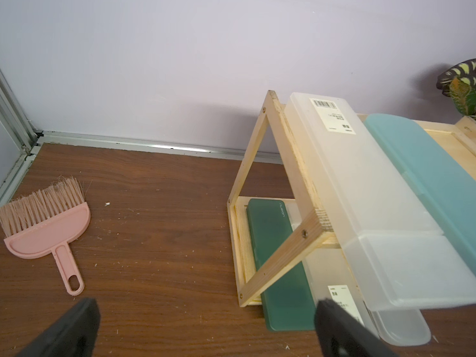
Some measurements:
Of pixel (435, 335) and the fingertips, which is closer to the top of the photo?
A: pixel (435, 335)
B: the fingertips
B: the fingertips
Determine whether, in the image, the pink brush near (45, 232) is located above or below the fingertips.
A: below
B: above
B: above
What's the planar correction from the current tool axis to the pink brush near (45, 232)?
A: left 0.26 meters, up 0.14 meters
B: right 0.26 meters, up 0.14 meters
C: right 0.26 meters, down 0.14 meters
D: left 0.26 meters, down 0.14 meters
D: left 0.26 meters, down 0.14 meters
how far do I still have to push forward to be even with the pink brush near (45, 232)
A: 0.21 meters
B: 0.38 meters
A: 0.21 meters
